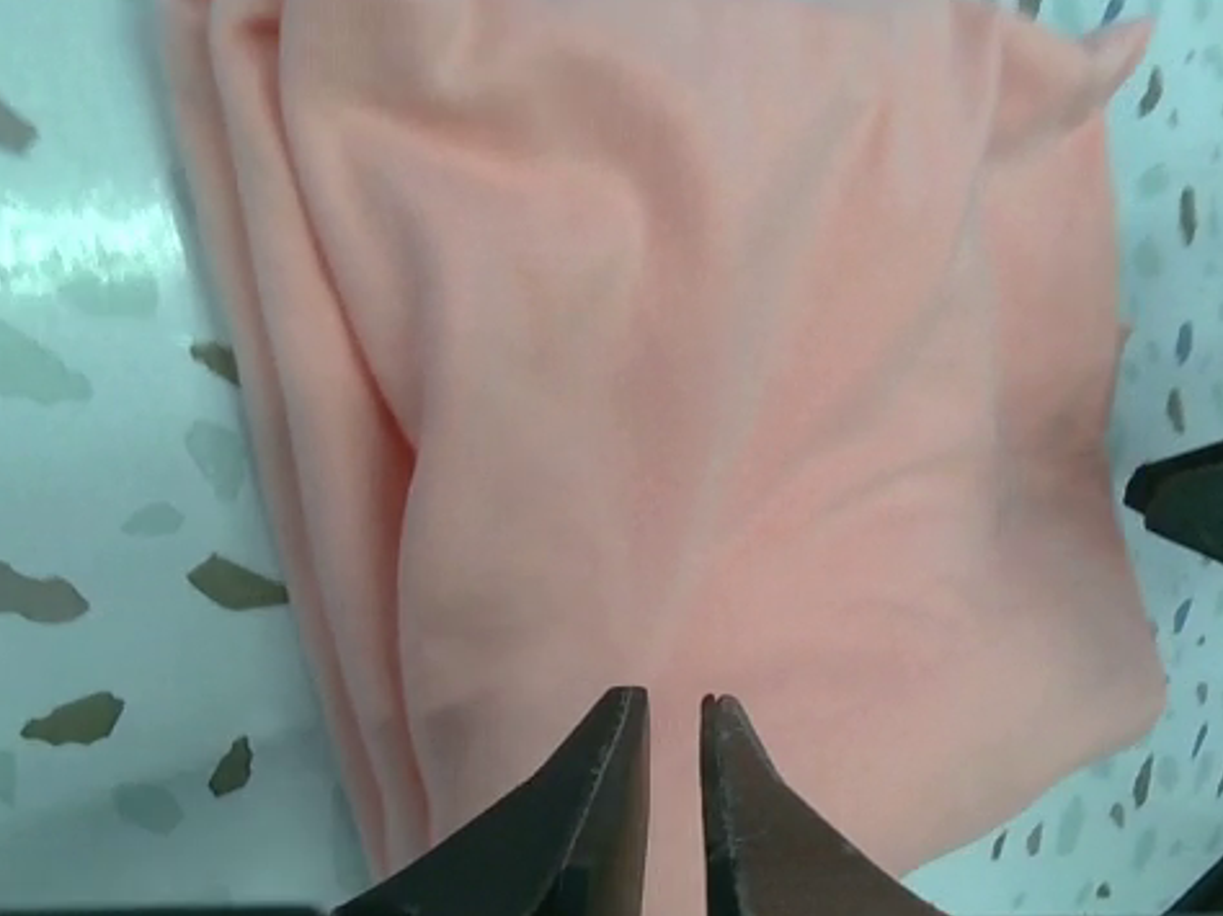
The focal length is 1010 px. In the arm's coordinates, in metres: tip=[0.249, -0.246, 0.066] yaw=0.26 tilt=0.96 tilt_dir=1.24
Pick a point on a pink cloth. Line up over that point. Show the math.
Pink cloth: at (674, 318)
Spot straight below the gripper: (538, 668)
Offset right in the picture ~ 0.024 m
Offset up in the picture ~ 0.063 m
Picture right, in the arm's axes = (cos(yaw), sin(yaw)) = (cos(0.26), sin(0.26)) = (0.966, 0.257)
Picture up, in the arm's axes = (-sin(yaw), cos(yaw)) = (-0.257, 0.966)
Move = offset right * picture right + offset up * picture up = 0.024 * (0.966, 0.257) + 0.063 * (-0.257, 0.966) = (0.007, 0.067) m
Target = tip + move = (0.249, -0.246) + (0.007, 0.067) = (0.256, -0.179) m
Length of the move = sqrt(0.007**2 + 0.067**2) = 0.067 m
Lined up already (within 0.02 m)? 0.067 >= 0.02, so no
